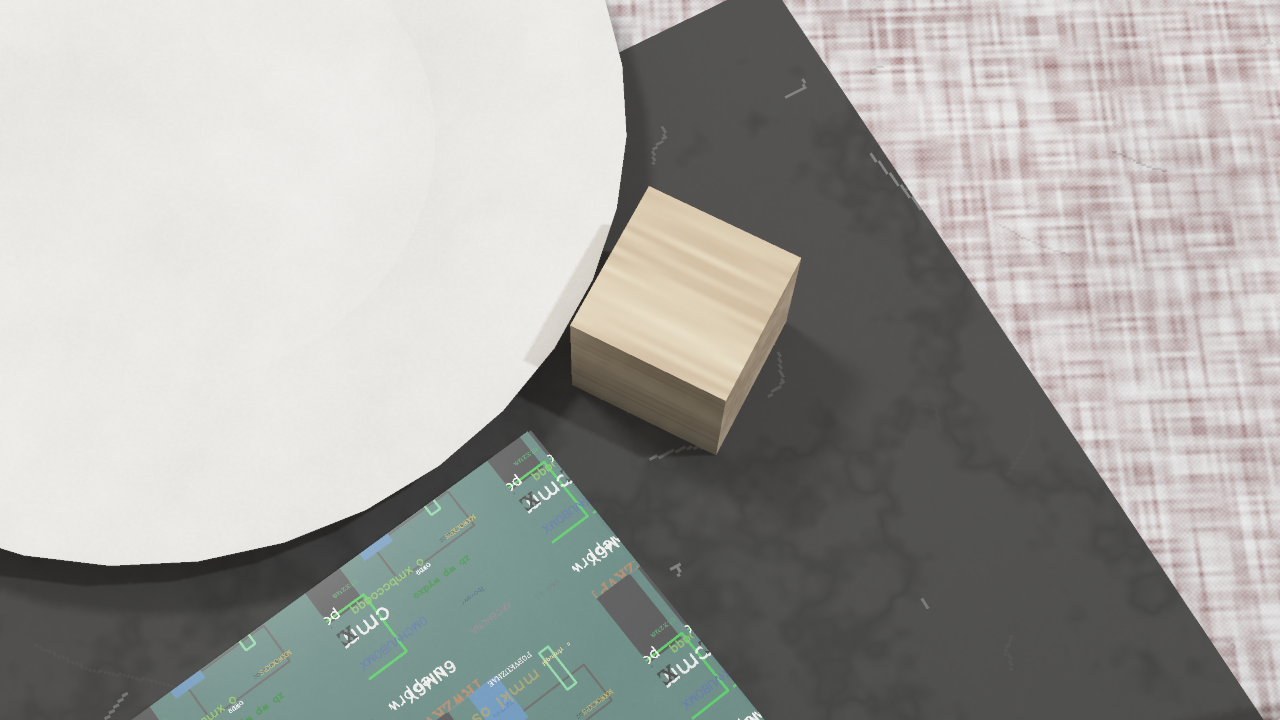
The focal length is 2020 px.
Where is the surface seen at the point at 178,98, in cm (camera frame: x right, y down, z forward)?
(-12.6, -7.2, 55.4)

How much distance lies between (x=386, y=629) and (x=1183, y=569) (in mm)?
203

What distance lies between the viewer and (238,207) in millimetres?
543

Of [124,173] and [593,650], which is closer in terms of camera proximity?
[593,650]

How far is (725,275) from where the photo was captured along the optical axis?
1.630 feet

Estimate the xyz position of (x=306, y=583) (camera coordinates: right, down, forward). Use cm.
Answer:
(-8.4, 5.6, 51.1)

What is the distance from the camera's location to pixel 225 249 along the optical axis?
53.8 cm

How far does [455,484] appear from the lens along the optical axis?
499mm

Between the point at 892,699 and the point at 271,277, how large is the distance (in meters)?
0.195

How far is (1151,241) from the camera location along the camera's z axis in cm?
55.0

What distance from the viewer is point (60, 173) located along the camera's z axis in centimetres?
54.5

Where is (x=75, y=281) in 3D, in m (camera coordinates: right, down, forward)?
(-0.149, -0.021, 0.534)

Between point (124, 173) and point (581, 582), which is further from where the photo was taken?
point (124, 173)

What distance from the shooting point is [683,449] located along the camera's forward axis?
52.5 cm

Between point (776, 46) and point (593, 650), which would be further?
point (776, 46)

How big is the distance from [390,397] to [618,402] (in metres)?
0.059

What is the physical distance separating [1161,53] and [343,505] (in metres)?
0.262

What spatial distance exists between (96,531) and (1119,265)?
276 mm

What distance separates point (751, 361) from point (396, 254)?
0.104 meters

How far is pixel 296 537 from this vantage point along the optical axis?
0.497 m

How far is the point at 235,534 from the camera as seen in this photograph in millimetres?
497
